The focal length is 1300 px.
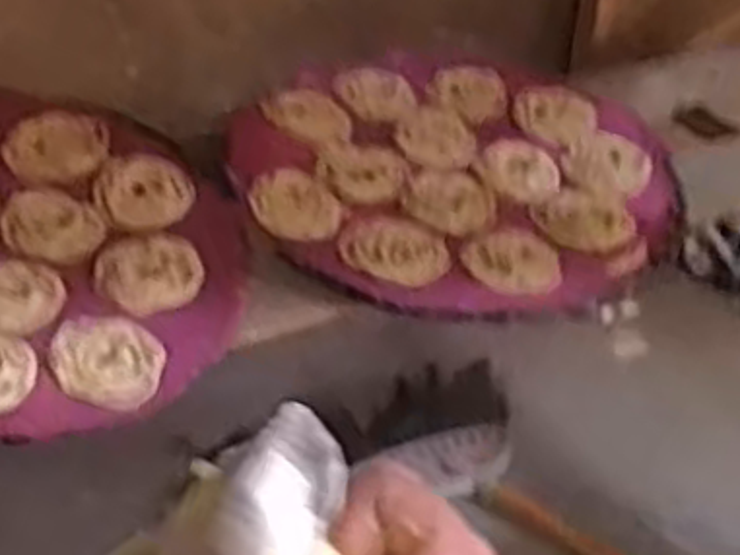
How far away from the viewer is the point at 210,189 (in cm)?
98.4

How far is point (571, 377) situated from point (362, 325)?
0.240m

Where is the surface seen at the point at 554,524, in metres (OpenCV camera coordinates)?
(0.171, 0.230, 1.198)

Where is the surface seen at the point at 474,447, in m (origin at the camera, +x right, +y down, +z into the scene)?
(0.107, 0.174, 1.328)

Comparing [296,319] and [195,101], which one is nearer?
[296,319]

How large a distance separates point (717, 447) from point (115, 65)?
727 mm

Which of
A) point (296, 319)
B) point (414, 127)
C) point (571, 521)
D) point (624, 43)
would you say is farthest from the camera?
point (624, 43)

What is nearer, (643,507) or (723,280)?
(643,507)

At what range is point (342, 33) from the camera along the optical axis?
133.3 cm

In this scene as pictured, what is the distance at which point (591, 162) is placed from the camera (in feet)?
3.507

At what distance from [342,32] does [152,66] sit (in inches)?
7.84

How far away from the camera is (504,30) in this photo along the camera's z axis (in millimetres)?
1404

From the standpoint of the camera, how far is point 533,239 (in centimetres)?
98.4

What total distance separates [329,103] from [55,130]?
0.225m

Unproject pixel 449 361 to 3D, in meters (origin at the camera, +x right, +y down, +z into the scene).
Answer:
(0.091, 0.097, 1.484)

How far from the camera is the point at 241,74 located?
1306 mm

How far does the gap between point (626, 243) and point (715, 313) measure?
0.648 meters

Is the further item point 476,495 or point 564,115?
point 476,495

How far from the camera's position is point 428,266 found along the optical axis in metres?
0.948

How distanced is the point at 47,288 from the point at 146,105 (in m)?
0.432

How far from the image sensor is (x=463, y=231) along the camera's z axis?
3.220 feet

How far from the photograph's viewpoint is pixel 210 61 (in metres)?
1.285

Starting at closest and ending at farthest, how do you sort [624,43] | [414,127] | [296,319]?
[296,319] → [414,127] → [624,43]
